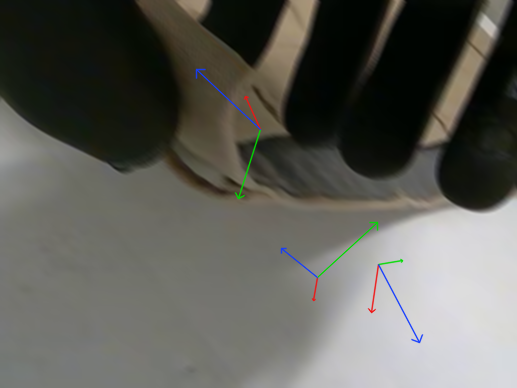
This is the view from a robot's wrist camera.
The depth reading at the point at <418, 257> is 253mm.
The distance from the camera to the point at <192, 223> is 192mm.
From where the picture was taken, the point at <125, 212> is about 180mm away.
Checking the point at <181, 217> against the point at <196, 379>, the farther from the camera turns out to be the point at <181, 217>.
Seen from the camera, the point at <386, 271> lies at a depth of 234mm.
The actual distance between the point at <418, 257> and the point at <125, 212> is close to 131mm.
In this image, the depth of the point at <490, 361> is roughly 237mm.
